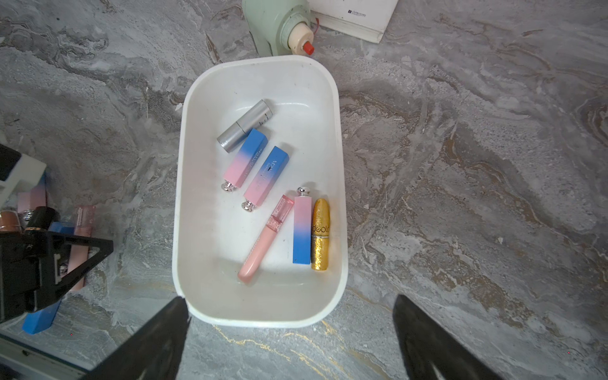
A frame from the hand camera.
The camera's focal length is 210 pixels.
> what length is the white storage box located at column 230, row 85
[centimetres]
24.9
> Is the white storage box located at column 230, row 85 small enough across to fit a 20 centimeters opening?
Yes
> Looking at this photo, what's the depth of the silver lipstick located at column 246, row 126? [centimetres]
26.8
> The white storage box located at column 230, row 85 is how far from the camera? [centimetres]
25.6
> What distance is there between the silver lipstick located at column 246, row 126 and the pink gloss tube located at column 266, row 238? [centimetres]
13.1
